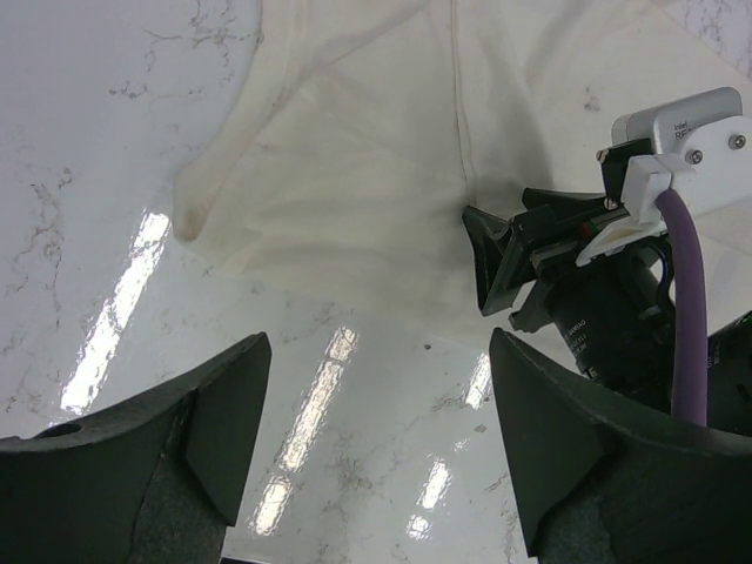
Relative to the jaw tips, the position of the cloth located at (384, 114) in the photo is higher.
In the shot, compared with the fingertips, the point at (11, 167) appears higher.
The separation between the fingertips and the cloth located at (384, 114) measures 21.0 cm.
